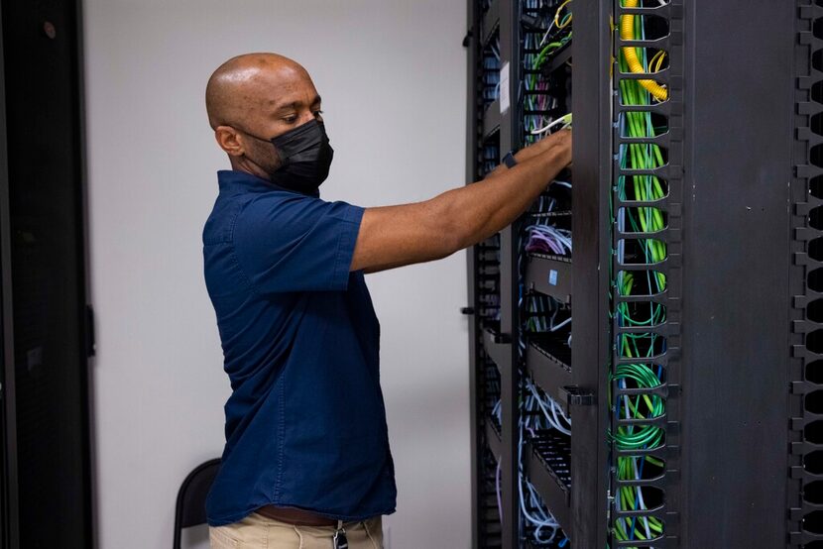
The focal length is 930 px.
Ignore everything else; how wide is the black face mask in m? -> 0.17 metres
What distance is the khaki pants from the camera at in m? -> 1.84 metres
